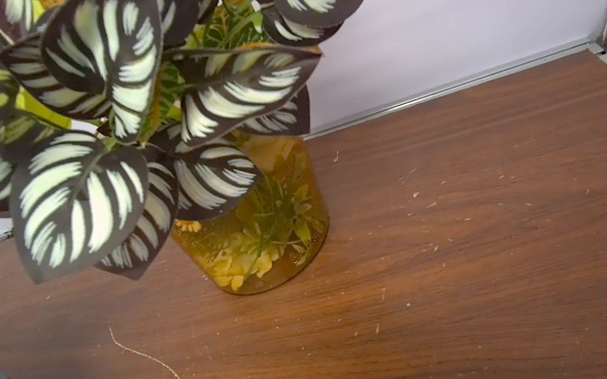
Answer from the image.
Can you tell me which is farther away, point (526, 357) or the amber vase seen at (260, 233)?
The amber vase seen at (260, 233) is further away.
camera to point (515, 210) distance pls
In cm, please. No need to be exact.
Its depth is about 32 cm.
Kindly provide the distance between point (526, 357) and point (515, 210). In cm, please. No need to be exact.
Around 13 cm, point to point.
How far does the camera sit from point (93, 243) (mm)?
It's about 136 mm away.
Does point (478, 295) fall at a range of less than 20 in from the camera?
yes
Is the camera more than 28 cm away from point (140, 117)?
no
